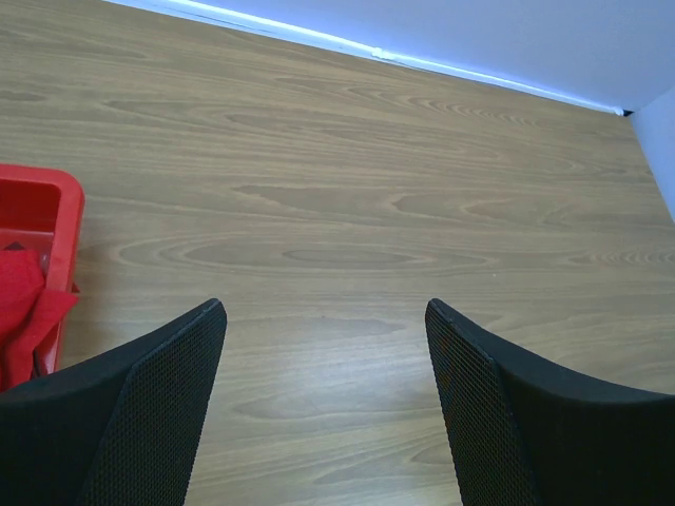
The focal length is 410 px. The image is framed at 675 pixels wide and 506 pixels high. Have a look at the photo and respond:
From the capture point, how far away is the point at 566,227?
0.602 metres

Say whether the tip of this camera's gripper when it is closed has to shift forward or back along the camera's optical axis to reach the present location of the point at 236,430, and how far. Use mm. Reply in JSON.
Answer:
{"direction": "forward", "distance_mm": 204}

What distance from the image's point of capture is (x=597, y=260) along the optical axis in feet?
1.963

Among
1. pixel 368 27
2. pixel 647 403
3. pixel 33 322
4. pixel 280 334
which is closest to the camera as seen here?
pixel 647 403

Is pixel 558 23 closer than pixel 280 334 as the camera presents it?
No

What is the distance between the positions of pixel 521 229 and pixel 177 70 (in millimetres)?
480

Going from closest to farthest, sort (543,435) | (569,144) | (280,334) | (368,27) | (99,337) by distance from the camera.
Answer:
1. (543,435)
2. (99,337)
3. (280,334)
4. (368,27)
5. (569,144)

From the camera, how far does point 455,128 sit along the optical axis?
1.958 feet

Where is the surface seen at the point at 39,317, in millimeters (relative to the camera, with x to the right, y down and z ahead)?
(-194, 38, 263)

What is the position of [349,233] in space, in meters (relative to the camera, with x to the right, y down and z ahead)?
(0.011, -0.028, 0.467)

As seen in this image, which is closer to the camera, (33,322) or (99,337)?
(33,322)

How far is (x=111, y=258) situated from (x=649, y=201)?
2.680 ft

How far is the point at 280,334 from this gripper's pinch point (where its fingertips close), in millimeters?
259

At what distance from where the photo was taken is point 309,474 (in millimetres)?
360

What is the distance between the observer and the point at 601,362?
528mm

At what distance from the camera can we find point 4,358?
0.820 ft

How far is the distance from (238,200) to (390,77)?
309mm

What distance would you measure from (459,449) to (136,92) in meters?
0.473

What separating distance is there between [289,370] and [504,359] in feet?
1.049

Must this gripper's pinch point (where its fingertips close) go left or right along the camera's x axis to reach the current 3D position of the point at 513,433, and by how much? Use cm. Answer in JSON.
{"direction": "right", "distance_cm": 3.9}

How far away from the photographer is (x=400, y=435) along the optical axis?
401mm

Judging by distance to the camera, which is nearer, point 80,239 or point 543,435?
point 543,435

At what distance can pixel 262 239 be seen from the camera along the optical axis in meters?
0.427

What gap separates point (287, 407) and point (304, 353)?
0.169 feet

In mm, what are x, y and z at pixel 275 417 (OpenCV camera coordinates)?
(-58, 143, 368)

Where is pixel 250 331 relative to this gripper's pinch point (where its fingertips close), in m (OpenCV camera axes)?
(-0.078, 0.050, 0.239)

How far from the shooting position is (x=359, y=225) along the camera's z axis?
47.6 centimetres
